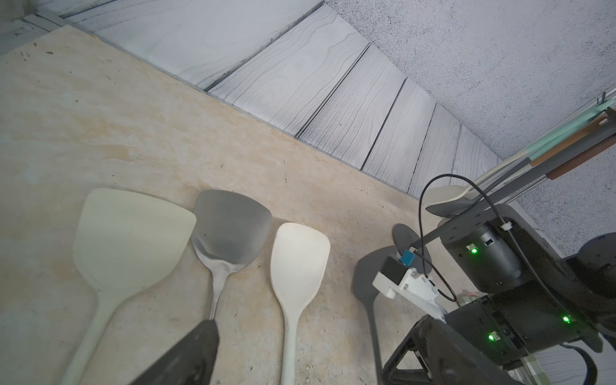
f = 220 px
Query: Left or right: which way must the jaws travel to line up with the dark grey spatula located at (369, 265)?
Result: Right
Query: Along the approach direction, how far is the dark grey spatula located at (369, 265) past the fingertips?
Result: About 10.7 inches
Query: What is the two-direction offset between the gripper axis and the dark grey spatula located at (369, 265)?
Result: Right 4.3 inches, then down 8.3 inches
